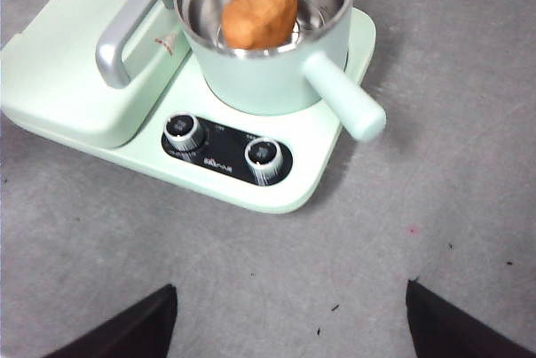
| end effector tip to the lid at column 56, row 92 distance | 0.38 metres |
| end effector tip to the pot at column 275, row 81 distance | 0.26 metres |
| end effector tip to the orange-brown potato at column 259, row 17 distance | 0.28 metres |
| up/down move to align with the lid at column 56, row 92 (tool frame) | 0.03 metres up |
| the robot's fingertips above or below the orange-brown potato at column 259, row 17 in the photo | below |
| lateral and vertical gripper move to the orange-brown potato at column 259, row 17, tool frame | 0.03 metres left; 0.09 metres up |
